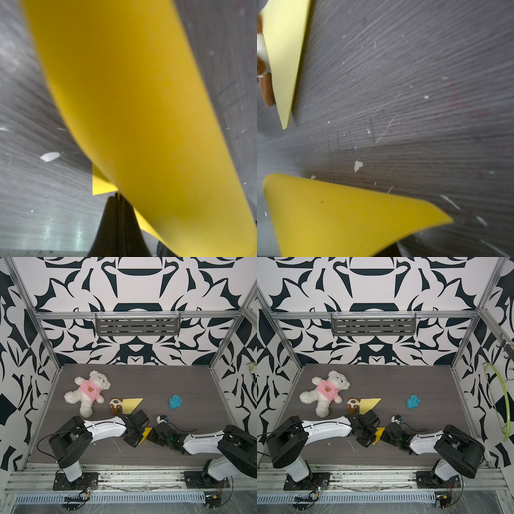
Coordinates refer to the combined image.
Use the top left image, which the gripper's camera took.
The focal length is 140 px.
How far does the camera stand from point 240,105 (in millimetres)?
95

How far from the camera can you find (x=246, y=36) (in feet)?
0.21

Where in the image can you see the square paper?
(140, 111)

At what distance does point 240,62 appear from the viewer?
7.4 centimetres

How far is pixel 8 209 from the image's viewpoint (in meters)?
0.09

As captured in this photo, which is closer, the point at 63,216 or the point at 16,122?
the point at 16,122

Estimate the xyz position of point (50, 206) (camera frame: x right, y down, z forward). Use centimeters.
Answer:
(-5.7, 5.3, 10.1)

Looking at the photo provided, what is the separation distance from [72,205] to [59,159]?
2.07 inches

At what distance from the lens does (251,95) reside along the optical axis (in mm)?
92

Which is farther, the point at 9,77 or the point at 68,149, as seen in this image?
the point at 68,149

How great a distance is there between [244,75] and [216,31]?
3.4 cm

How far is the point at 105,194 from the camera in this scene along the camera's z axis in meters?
0.11

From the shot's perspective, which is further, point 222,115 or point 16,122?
point 222,115

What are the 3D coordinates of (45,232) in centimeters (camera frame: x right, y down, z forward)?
(-7.3, 8.5, 12.3)

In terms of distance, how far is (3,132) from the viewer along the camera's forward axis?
5.6 centimetres

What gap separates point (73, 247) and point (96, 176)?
133 millimetres

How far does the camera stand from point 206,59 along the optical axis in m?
0.07

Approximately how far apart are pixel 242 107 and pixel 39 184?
0.13 m
